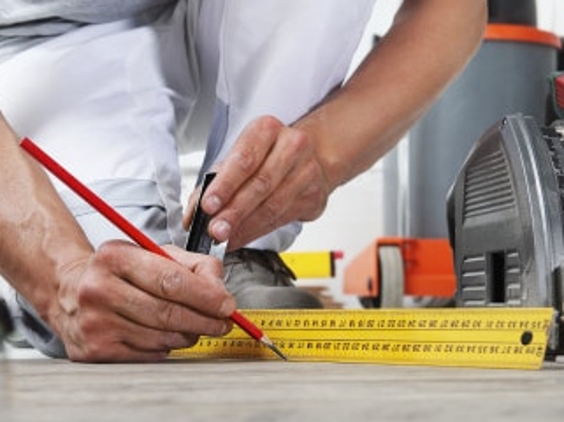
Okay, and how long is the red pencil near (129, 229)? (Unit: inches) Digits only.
7.1
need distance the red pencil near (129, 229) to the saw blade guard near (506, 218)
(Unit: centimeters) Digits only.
22.6
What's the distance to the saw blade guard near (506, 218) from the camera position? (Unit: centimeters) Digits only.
91.5
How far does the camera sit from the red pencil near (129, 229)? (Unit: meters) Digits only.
0.841
